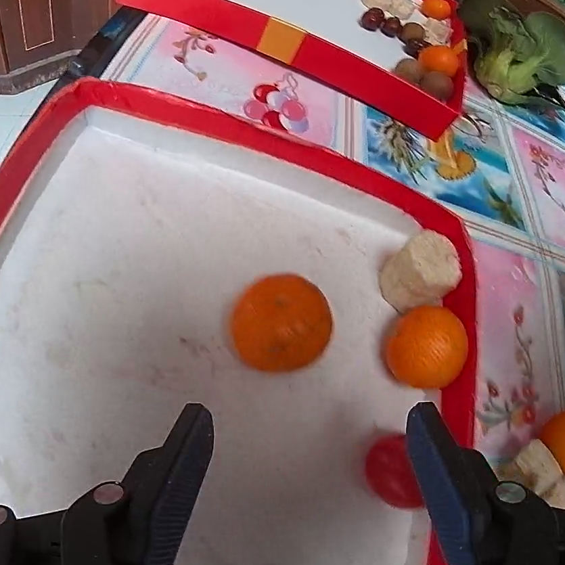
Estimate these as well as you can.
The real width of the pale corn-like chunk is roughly 4.0 cm.
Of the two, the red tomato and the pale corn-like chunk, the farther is the pale corn-like chunk.
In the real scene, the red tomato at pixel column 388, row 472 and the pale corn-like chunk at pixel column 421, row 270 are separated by 8.2 cm, point to point.
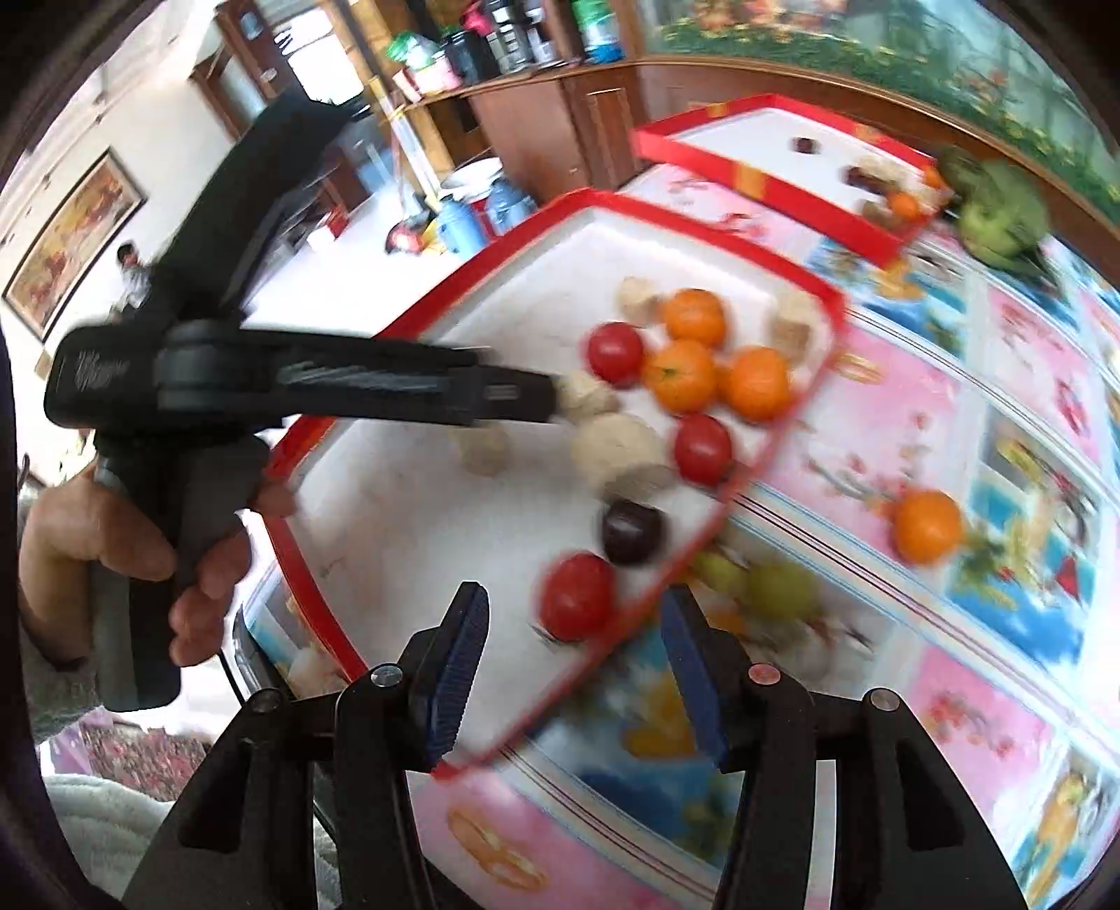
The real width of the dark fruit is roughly 2.5 cm.
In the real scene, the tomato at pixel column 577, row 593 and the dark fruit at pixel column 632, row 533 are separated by 3.1 cm, point to point.
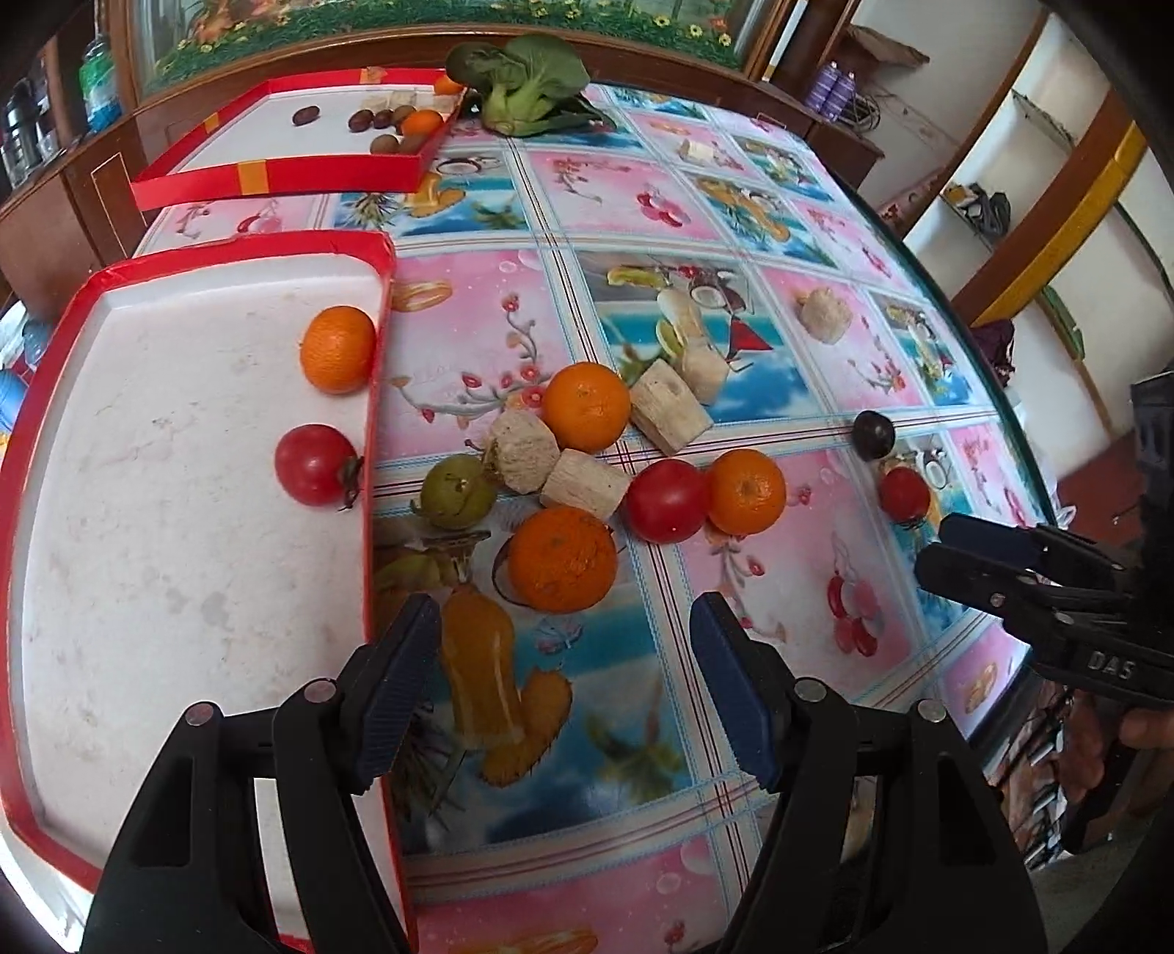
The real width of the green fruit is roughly 2.5 cm.
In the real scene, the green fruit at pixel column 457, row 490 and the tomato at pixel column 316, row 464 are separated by 5.0 cm, point to point.
